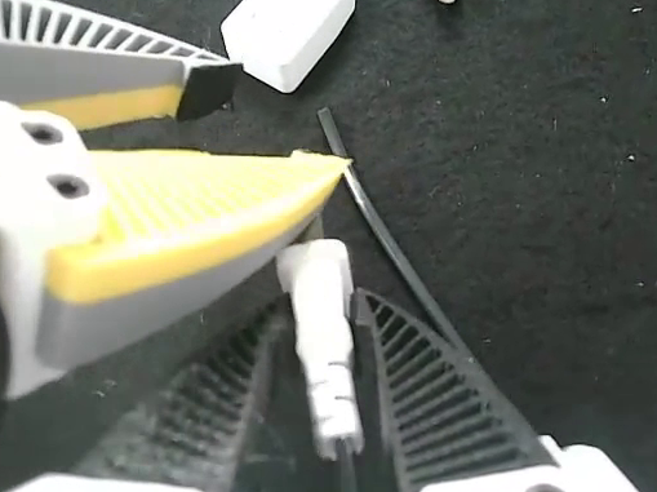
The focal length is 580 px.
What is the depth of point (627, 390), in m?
0.19
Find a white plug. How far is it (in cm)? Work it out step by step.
Location: (316, 278)
Endpoints: (308, 242), (354, 450)
Size in pixels = √((354 − 308)² + (450 − 242)²) = 213 px
Physical size ≈ 4.3 cm
Distance = focal length × physical size ÷ size in pixels = 580 × 4.3 ÷ 213 = 11.7 cm
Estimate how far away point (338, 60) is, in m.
0.23
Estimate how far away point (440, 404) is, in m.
0.09
